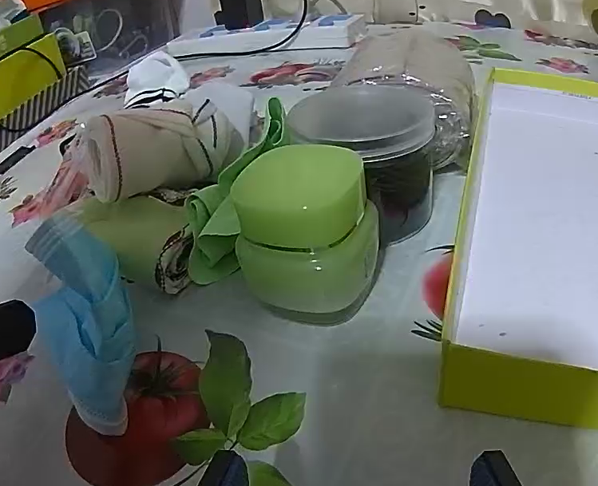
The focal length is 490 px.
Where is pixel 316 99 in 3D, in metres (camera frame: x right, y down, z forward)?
(0.008, -0.074, 0.244)

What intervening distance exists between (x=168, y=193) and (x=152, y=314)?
2.54 inches

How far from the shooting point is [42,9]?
617 mm

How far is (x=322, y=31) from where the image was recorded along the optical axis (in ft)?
1.75

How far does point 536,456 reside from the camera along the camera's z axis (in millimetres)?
138

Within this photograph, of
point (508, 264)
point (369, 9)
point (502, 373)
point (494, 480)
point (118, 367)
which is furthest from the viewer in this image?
point (369, 9)

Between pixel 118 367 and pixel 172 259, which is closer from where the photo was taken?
pixel 118 367

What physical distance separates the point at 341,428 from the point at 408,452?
2.5 centimetres

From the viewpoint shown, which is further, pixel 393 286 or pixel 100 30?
pixel 100 30

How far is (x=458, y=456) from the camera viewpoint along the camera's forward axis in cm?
14.4

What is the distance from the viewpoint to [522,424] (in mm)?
148

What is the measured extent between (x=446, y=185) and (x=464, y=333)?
0.11 metres

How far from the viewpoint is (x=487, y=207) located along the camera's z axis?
0.24 metres

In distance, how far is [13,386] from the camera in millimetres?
206

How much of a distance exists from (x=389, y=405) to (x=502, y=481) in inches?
3.25

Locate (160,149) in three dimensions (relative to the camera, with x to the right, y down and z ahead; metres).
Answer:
(-0.070, -0.049, 0.240)

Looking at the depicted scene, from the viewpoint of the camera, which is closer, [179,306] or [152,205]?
[179,306]

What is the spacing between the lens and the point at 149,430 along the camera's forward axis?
0.570 feet

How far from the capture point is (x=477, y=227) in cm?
23.3

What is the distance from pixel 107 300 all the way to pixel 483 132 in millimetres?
234

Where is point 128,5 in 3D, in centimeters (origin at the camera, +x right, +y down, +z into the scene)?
(-26.8, -37.8, 67.3)

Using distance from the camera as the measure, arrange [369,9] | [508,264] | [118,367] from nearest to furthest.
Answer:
[118,367], [508,264], [369,9]

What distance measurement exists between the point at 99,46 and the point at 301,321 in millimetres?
649
